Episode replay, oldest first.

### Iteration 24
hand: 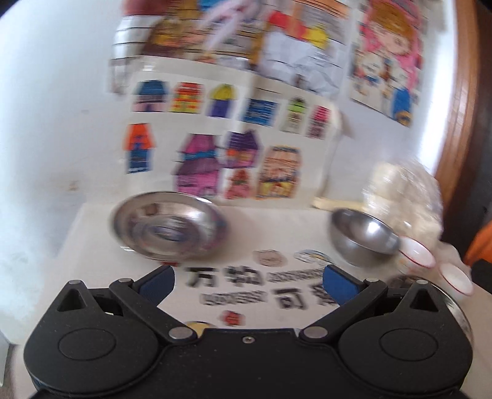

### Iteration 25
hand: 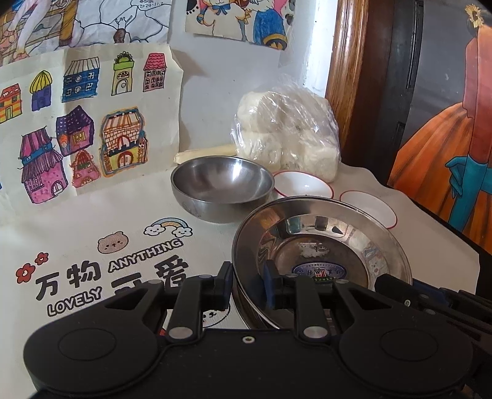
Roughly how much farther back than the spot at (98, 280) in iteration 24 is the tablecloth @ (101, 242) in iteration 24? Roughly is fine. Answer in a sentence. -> The depth of the tablecloth @ (101, 242) in iteration 24 minus the depth of the spot at (98, 280) in iteration 24 comes out to 5 cm.
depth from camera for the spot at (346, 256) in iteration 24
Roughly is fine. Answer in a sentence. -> The camera sees the spot at (346, 256) in iteration 24 at a depth of 29 cm.
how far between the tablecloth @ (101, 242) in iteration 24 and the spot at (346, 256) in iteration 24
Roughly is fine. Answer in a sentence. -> The spot at (346, 256) in iteration 24 lies at a distance from the tablecloth @ (101, 242) in iteration 24 of about 32 cm.
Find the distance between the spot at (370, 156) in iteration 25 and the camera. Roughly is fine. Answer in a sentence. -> By my estimate, the spot at (370, 156) in iteration 25 is 66 cm from the camera.
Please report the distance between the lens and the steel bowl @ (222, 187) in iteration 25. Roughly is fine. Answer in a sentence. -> The steel bowl @ (222, 187) in iteration 25 sits 30 cm from the camera.
